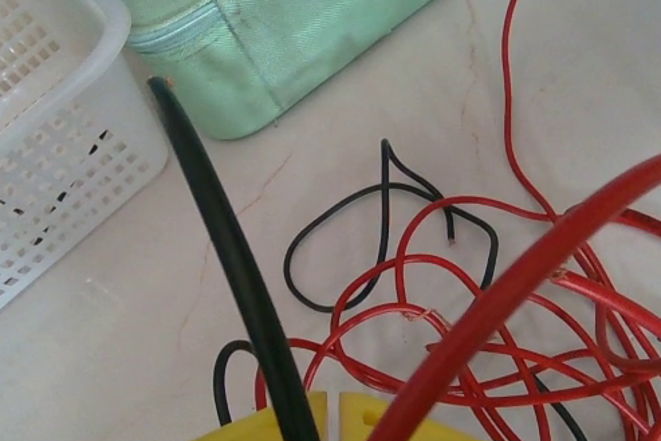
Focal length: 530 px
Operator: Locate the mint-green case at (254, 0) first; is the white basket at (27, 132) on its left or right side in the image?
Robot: left
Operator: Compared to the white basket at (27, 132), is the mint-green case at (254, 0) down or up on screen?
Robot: up
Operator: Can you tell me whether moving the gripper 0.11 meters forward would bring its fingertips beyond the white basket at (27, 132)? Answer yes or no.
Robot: no
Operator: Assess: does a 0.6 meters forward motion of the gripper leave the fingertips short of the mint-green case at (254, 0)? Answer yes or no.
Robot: no
